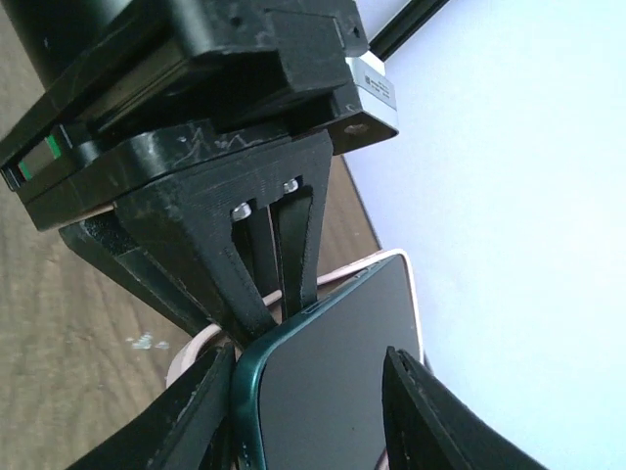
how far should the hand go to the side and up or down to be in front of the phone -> 0.1 in to the left; 0.4 in down.
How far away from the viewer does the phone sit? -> 4.0 in.
